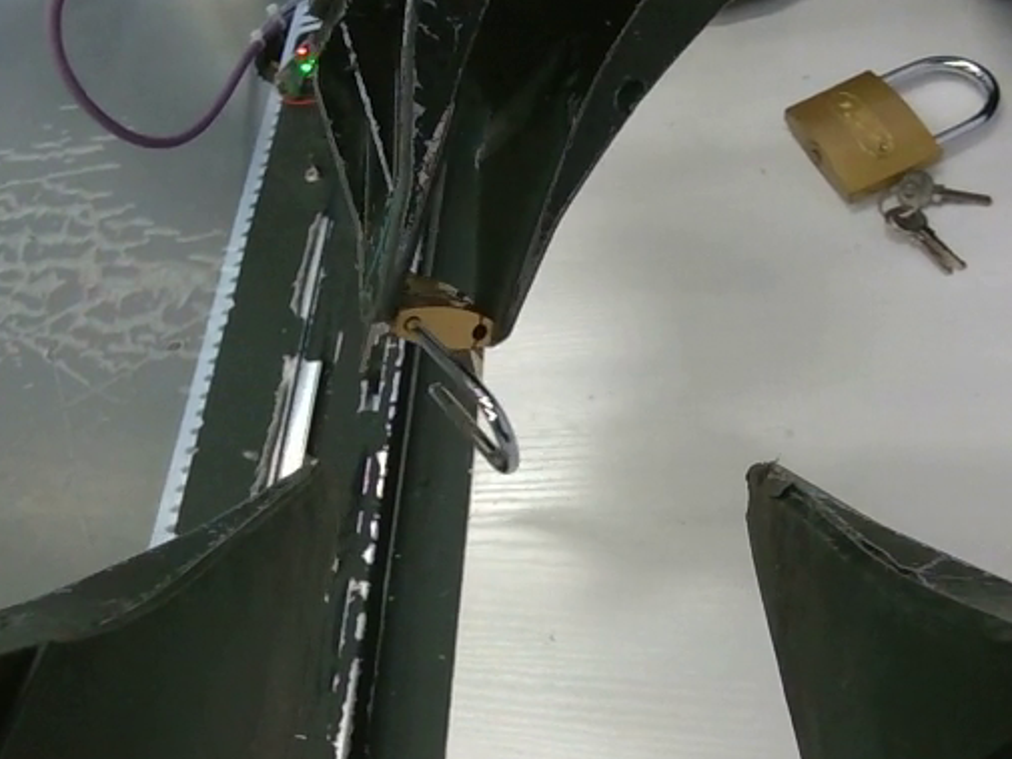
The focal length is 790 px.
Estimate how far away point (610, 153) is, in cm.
44.7
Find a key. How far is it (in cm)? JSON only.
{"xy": [908, 219], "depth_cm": 38.1}
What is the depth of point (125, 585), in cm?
8.8
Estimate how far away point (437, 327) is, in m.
0.21
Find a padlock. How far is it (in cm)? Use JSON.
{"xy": [856, 129], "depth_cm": 39.7}
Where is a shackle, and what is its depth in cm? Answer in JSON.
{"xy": [954, 67], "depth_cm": 41.3}
